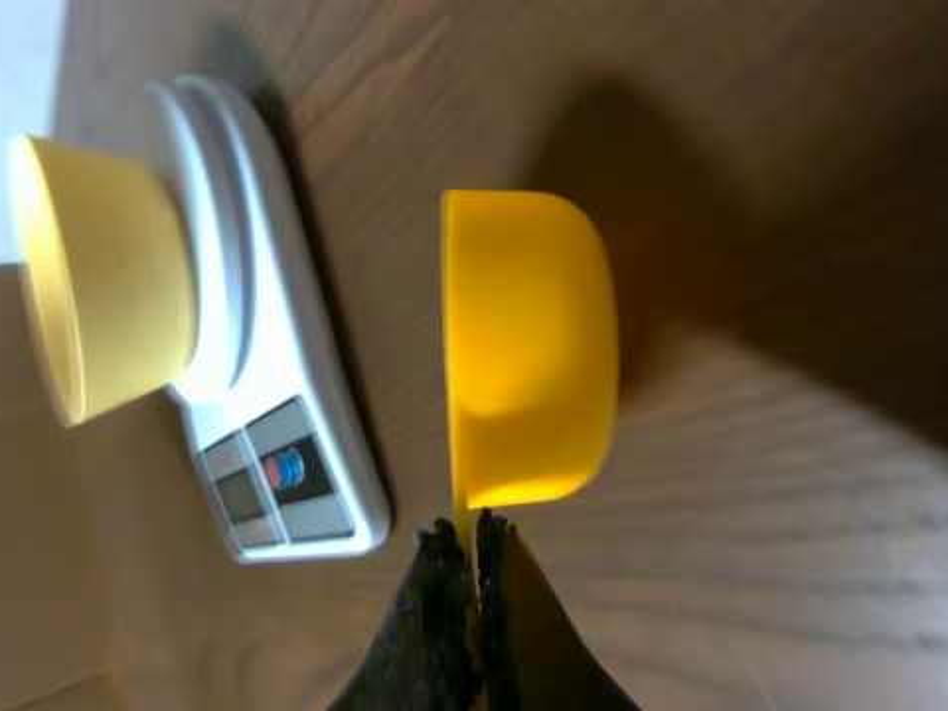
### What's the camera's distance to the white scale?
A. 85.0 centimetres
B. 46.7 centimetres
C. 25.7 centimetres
C.

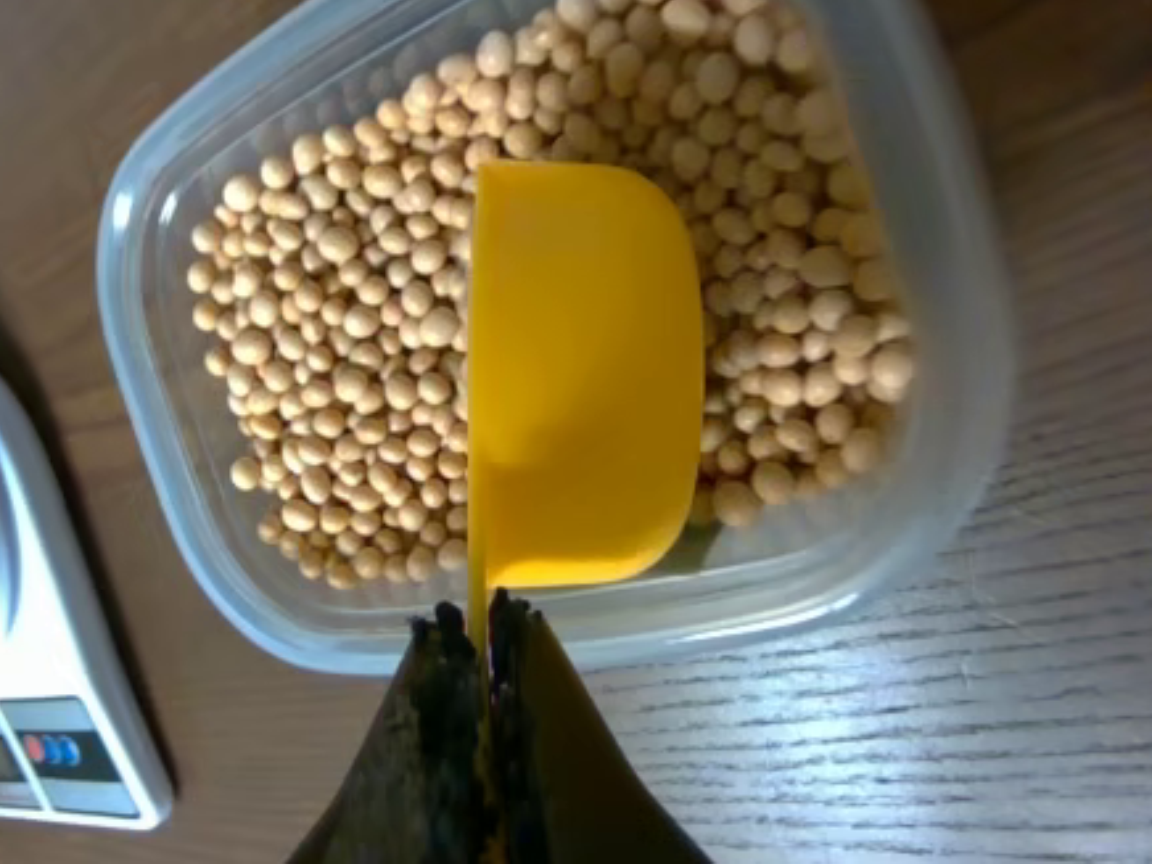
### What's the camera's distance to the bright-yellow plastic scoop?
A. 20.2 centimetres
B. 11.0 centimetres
B.

